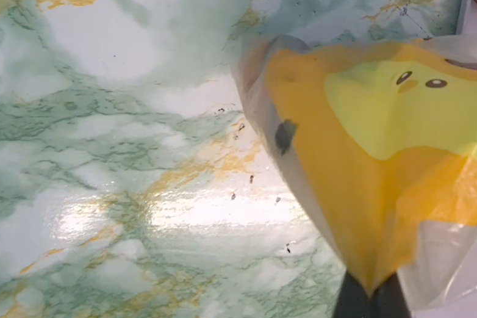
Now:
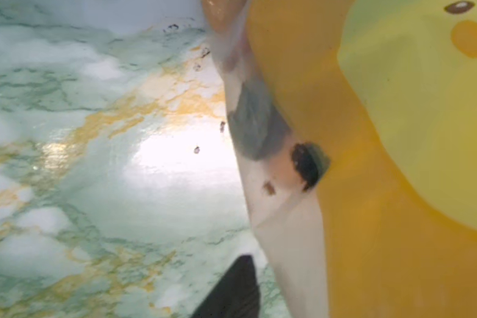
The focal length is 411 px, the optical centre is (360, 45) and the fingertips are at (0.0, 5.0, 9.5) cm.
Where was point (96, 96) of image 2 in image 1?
[169, 159]
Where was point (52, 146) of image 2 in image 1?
[138, 195]
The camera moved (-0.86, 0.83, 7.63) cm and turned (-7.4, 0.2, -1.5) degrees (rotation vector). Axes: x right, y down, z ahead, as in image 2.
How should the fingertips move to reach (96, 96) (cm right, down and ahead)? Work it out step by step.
In image 1: (169, 159)
Lens distortion: small
Without the rotation = (169, 159) rotated by (7.4, -0.2, 1.5) degrees = (170, 99)
Disparity in x = 170 − 96 = 74 px
Pixels from centre = 170 − 360 = -190 px
Depth = (focal length × move right − pixels from centre × move ahead) / disparity = (411 × (-0.86) − (-190) × 7.63) / 74 = (-353.46 − (-1449.7)) / 74 = 1096.24 / 74 = 14.8 cm
Right of the camera ≈ -9.5 cm
Down from the camera ≈ 1.7 cm
Offset = (right, down, depth) − fingertips = (-9.5, 1.7, 14.8) − (0.0, 5.0, 9.5) = (-9.5, -3.3, 5.3) cm
If I closed now, would that point be between the fingertips? no
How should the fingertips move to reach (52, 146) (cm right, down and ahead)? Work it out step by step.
In image 1: (138, 195)
Lens distortion: small
Without the rotation = (138, 195) rotated by (7.4, -0.2, 1.5) degrees = (141, 132)
Disparity in x = 141 − 52 = 89 px
Pixels from centre = 141 − 360 = -219 px
Depth = (focal length × move right − pixels from centre × move ahead) / disparity = (411 × (-0.86) − (-219) × 7.63) / 89 = (-353.46 − (-1670.97)) / 89 = 1317.51 / 89 = 14.8 cm
Right of the camera ≈ -11.2 cm
Down from the camera ≈ 3.4 cm
Offset = (right, down, depth) − fingertips = (-11.2, 3.4, 14.8) − (0.0, 5.0, 9.5) = (-11.2, -1.6, 5.3) cm
If I closed now, would that point be between the fingertips? no
